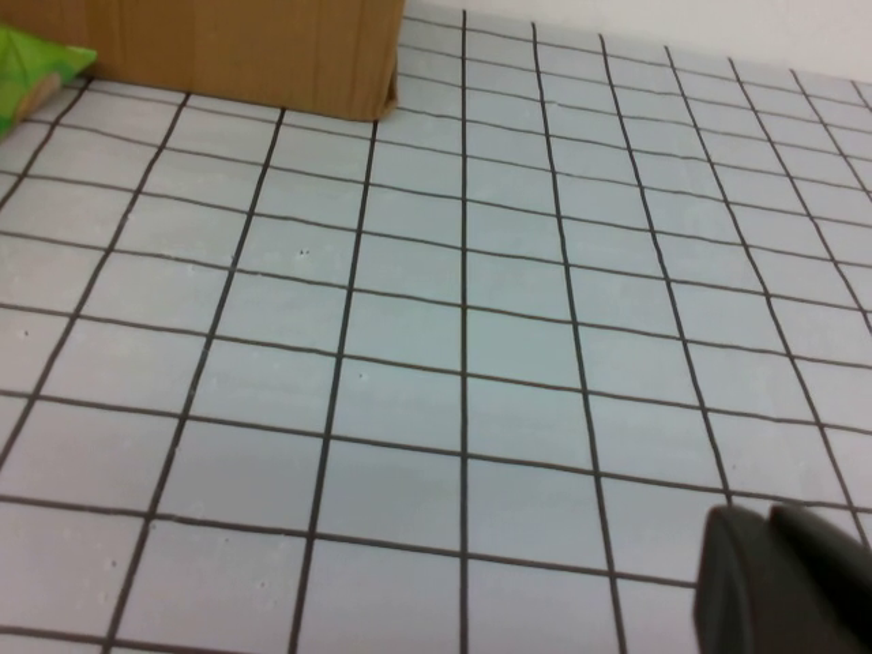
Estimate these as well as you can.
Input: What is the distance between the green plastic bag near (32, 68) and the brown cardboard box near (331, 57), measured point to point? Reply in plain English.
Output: Straight-line distance, the green plastic bag near (32, 68) to the brown cardboard box near (331, 57): 12.8 cm.
